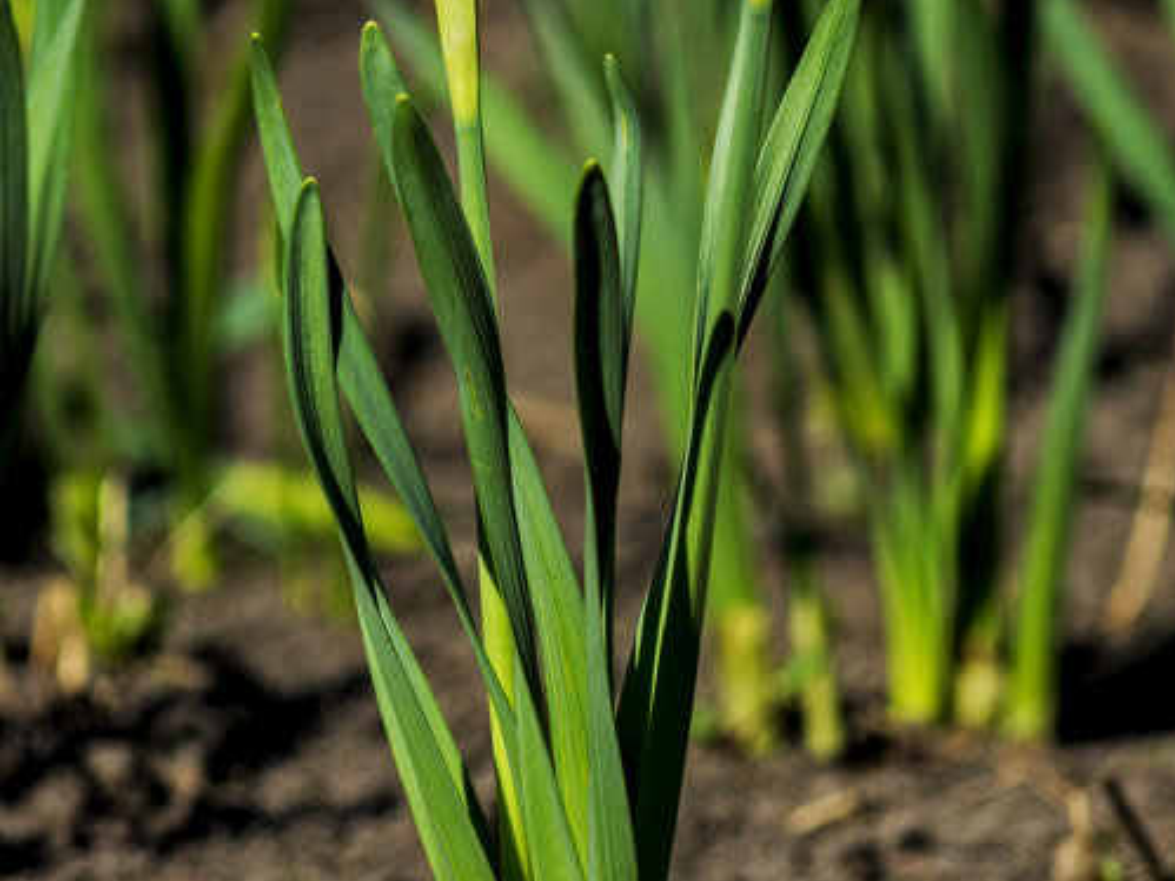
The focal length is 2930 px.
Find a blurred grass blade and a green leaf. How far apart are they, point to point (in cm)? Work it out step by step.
Blurred grass blade: pixel (1060, 481), depth: about 68.1 cm
Green leaf: pixel (417, 714), depth: about 46.5 cm
Difference in the image plane: about 13.4 cm
Depth difference = 68.1 - 46.5 = 21.6 cm
Distance = sqrt(difference in the image plane^2 + depth difference^2) = sqrt(13.4^2 + 21.6^2) = 25.4 cm
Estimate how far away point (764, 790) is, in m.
0.69
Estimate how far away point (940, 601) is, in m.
0.70
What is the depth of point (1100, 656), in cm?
76.4
